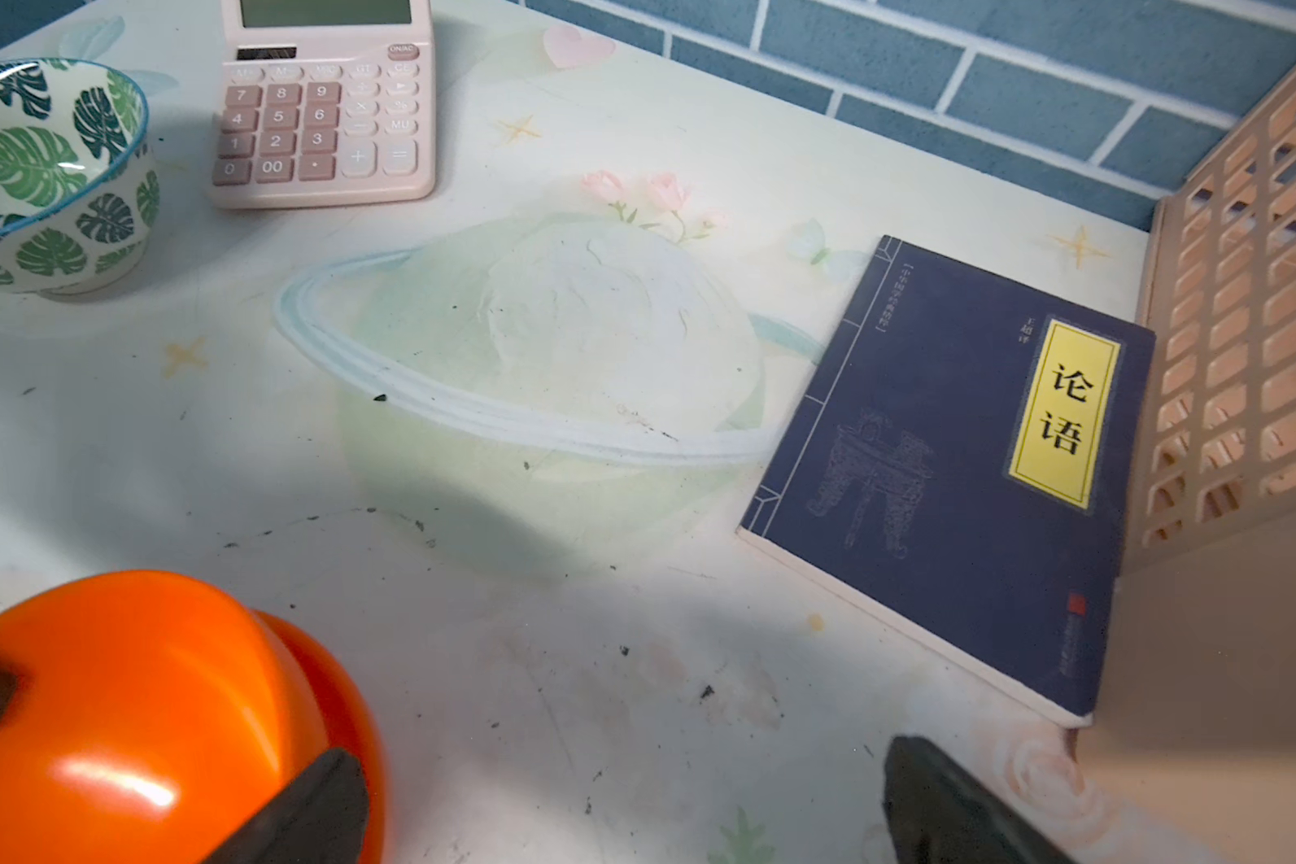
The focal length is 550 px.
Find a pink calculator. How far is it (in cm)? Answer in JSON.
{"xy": [328, 56], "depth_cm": 31.9}
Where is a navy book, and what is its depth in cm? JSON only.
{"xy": [940, 493], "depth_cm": 22.6}
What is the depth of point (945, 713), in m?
0.195
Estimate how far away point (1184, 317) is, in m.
0.256
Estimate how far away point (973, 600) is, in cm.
20.7
